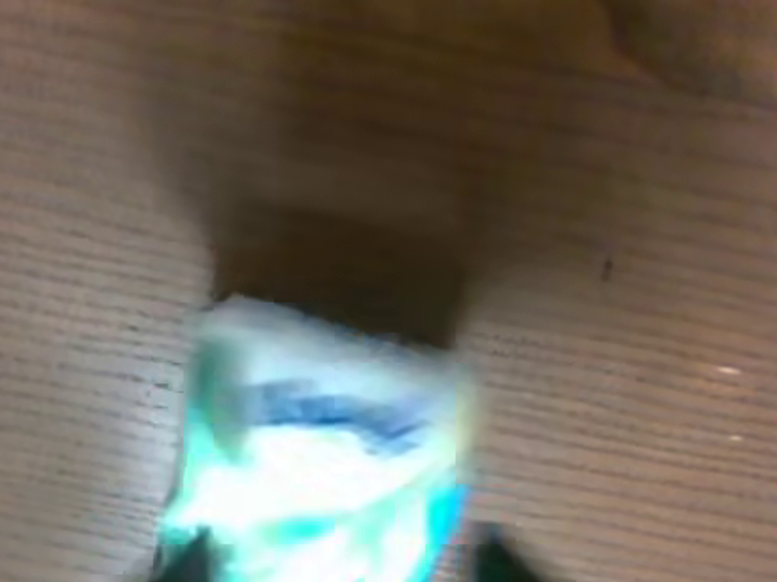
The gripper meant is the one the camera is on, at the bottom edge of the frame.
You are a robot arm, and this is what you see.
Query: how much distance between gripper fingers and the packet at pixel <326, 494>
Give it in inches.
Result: That's about 0.6 inches.
